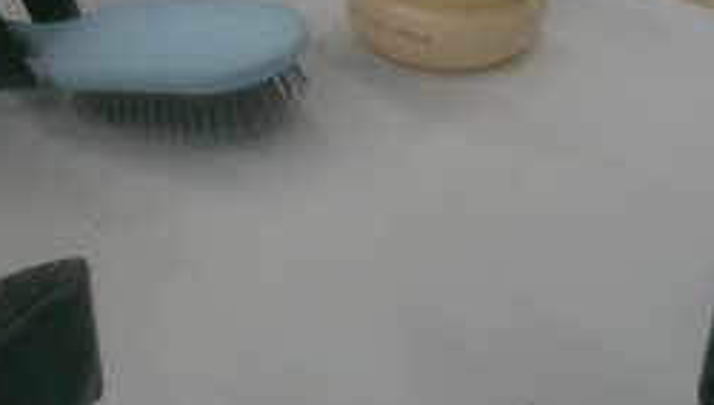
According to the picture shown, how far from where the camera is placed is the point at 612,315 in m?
0.198

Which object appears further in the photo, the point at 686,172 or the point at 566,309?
the point at 686,172

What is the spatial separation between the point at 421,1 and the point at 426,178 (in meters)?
0.096

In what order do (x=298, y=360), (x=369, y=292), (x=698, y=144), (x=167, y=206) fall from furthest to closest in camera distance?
1. (x=698, y=144)
2. (x=167, y=206)
3. (x=369, y=292)
4. (x=298, y=360)

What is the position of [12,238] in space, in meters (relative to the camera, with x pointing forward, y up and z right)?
(0.218, -0.013, -0.124)

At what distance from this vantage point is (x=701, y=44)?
0.352 meters

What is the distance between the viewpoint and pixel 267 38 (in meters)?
0.263

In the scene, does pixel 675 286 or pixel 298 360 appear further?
pixel 675 286

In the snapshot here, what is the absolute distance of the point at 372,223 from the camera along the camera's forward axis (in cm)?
22.9

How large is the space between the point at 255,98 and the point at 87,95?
8.1 cm

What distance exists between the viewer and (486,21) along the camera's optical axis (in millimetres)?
300

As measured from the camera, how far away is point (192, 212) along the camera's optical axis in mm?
231

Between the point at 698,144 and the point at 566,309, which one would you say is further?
the point at 698,144

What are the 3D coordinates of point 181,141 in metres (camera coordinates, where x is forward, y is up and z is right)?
(0.267, 0.026, -0.076)

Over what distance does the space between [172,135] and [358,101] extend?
87 millimetres

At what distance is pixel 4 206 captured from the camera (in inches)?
9.10

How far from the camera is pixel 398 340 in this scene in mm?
187

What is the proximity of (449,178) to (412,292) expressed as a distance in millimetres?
65

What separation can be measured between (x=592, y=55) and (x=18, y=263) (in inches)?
11.46

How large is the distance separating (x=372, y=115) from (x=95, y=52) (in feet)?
0.398

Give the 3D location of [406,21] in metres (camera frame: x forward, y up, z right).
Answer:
(0.302, 0.086, 0.024)

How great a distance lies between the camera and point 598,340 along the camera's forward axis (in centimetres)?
19.0

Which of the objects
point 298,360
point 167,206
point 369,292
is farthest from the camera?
point 167,206
